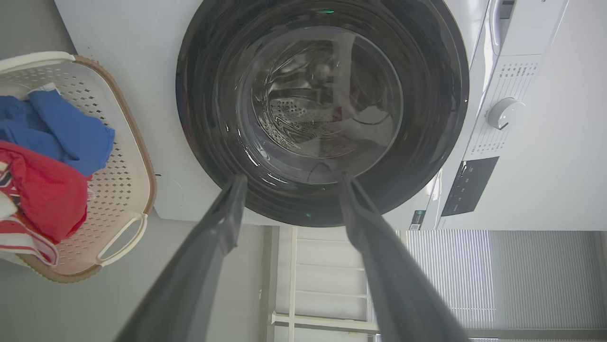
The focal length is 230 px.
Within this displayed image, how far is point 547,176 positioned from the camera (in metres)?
0.499

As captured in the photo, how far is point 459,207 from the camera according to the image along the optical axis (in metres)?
0.540

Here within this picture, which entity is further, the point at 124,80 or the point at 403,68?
the point at 124,80

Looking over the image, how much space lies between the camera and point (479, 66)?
1.215 feet

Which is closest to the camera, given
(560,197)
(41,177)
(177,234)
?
(41,177)

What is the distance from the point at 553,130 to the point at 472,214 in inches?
9.46

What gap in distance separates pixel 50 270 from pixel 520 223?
0.956m

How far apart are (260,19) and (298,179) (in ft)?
1.057

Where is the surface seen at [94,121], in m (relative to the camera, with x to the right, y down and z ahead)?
(-0.358, -0.076, 0.388)

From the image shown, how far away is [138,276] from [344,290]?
1739 mm

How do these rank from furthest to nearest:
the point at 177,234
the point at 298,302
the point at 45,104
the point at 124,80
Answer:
the point at 298,302, the point at 177,234, the point at 124,80, the point at 45,104

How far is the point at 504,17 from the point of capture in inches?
13.04

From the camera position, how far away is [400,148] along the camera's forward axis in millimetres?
437

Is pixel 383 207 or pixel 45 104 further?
pixel 383 207

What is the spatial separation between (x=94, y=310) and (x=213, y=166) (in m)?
0.423

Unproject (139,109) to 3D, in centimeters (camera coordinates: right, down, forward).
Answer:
(-33.6, -11.5, 47.1)

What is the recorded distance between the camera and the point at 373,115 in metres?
0.447

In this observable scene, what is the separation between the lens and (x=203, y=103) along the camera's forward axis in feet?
1.346

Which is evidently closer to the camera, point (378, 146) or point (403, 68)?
point (403, 68)

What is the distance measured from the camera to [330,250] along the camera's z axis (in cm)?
204.2

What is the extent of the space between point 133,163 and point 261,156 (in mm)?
252

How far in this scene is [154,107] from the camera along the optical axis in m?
0.464

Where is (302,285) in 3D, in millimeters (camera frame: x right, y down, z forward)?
(7, 1052, 2030)
